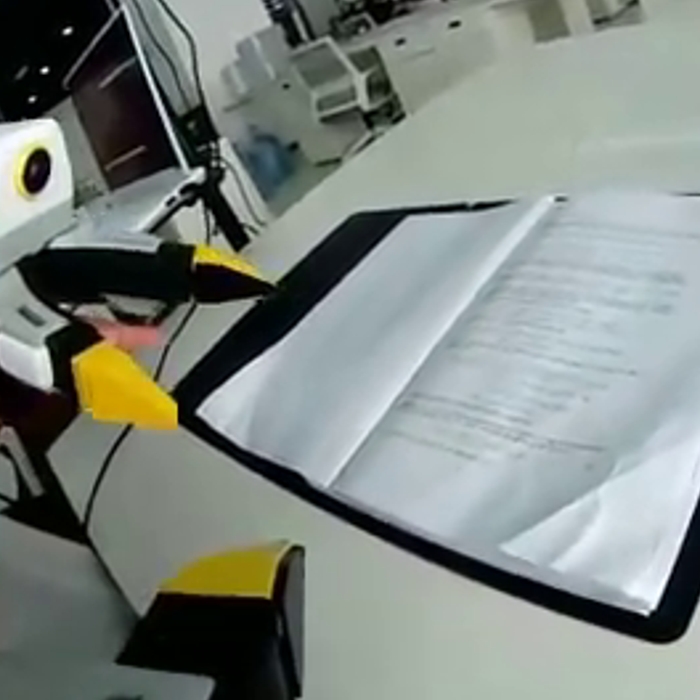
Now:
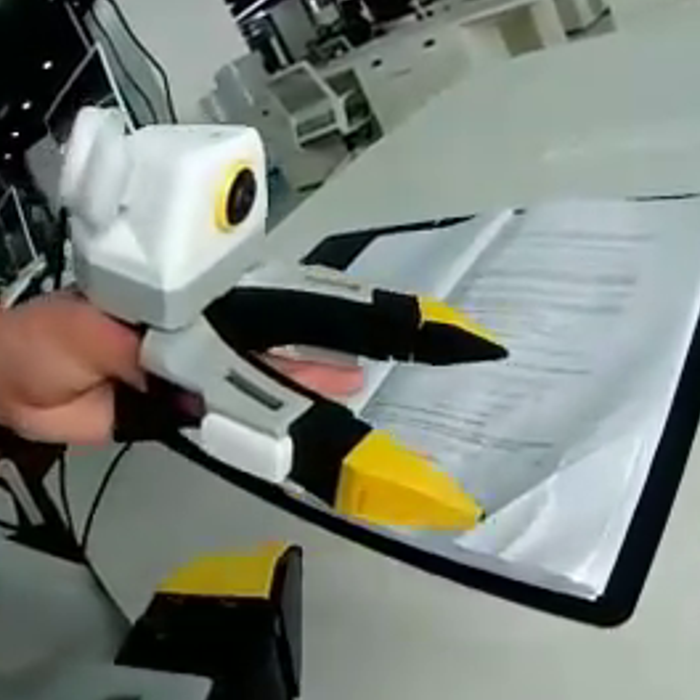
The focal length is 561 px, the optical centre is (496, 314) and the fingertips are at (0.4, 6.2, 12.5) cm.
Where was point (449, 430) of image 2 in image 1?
[492, 427]
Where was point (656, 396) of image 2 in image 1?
out of view
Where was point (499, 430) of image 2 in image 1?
[546, 430]
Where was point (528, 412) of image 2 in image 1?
[576, 412]
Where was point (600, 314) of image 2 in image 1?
[648, 312]
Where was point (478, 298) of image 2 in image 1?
[519, 287]
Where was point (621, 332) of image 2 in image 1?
[672, 333]
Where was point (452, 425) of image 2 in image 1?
[494, 422]
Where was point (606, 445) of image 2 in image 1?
[660, 453]
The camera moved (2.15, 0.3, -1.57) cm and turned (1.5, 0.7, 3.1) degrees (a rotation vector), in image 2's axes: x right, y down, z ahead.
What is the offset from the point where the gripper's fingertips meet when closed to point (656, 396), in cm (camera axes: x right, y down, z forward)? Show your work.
In image 1: out of view, so can't triangulate
Estimated depth: about 25.8 cm
Right of the camera: about 7.6 cm
Down from the camera: about 3.9 cm
Offset = (right, down, depth) - fingertips = (7.6, 3.9, 25.8) - (0.4, 6.2, 12.5) = (7.2, -2.3, 13.3) cm
If I closed now, would that point be between the fingertips? no
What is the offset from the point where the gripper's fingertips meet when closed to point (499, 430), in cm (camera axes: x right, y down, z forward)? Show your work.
In image 1: (546, 430)
Lens distortion: small
Corrected for the turn = (546, 430) rotated by (-1.5, -0.7, -3.1) degrees = (546, 443)
Parallax in x = 546 - 499 = 47 px
Pixels from centre = 546 - 496 = 50 px
Depth = (focal length * move right - pixels from centre * move ahead) / parallax = (561 * 2.15 - 50 * (-1.57)) / 47 = (1206.15 - (-78.5)) / 47 = 1284.65 / 47 = 27.3 cm
Right of the camera = (x - centre x) * depth / focal length = (499 - 496) * 27.3 / 561 = 0.1 cm
Down from the camera = (y - centre y) * depth / focal length = (430 - 314) * 27.3 / 561 = 5.6 cm
Offset = (right, down, depth) - fingertips = (0.1, 5.6, 27.3) - (0.4, 6.2, 12.5) = (-0.3, -0.6, 14.8) cm
If I closed now, would that point be between the fingertips? no
